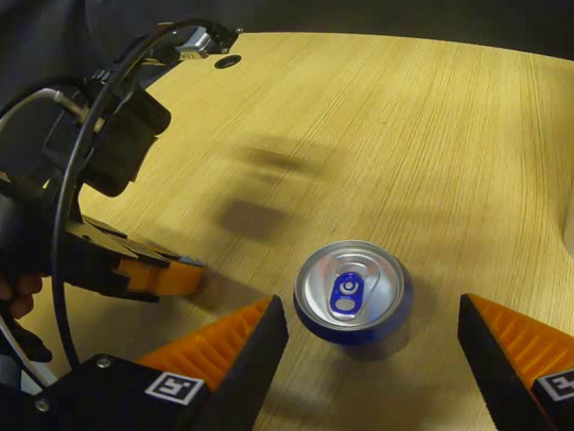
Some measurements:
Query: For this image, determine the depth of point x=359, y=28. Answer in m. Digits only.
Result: 0.489
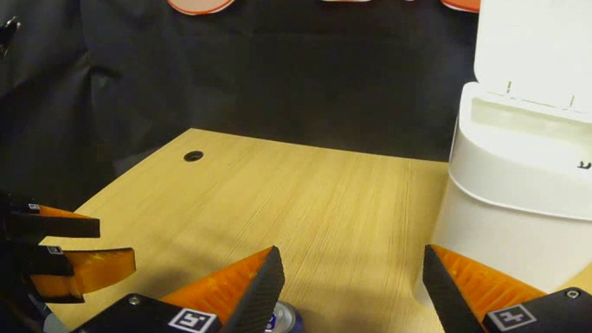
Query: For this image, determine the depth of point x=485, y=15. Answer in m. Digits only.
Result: 0.205
